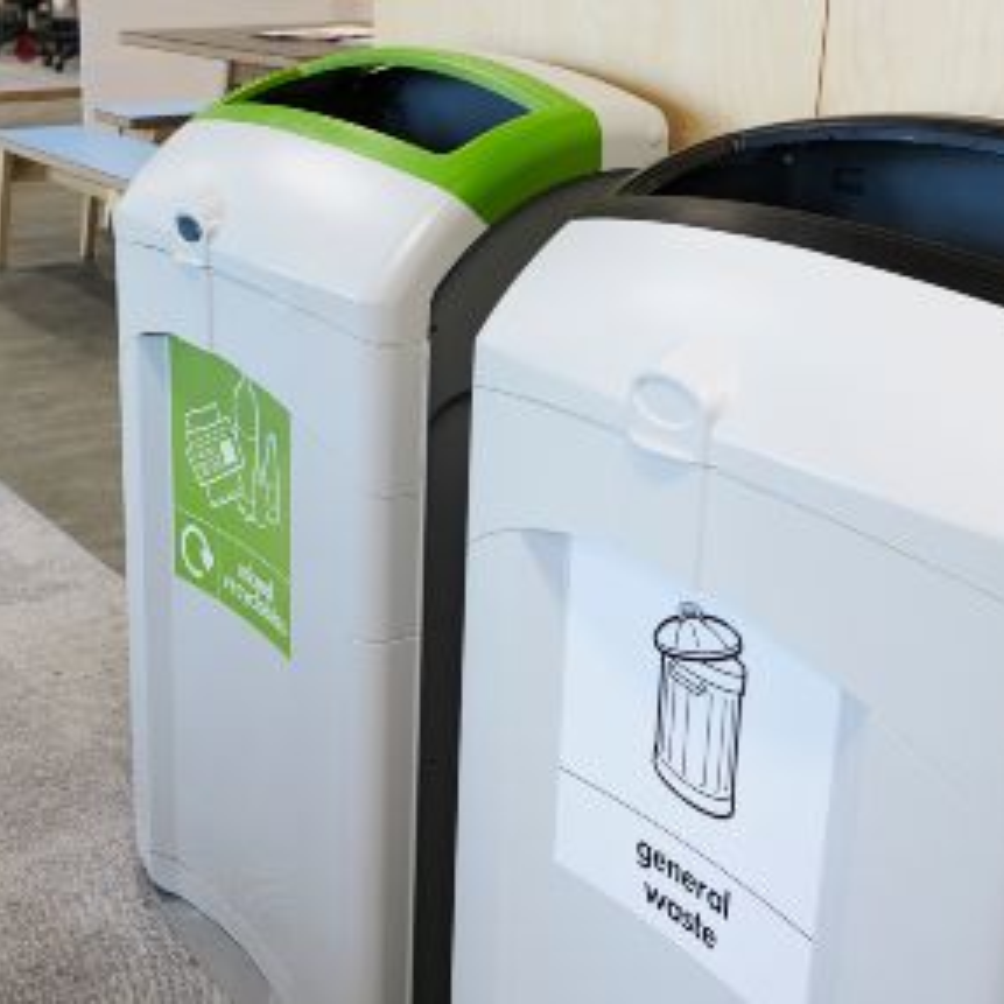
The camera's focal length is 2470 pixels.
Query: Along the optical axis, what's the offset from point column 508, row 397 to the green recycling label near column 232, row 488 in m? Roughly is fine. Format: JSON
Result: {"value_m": 0.5}
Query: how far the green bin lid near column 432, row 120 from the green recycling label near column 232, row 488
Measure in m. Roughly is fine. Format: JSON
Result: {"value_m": 0.4}
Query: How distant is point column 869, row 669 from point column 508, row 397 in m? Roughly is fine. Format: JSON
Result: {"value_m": 0.4}
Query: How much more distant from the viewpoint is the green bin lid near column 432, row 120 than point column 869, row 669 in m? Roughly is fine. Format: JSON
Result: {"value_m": 0.8}
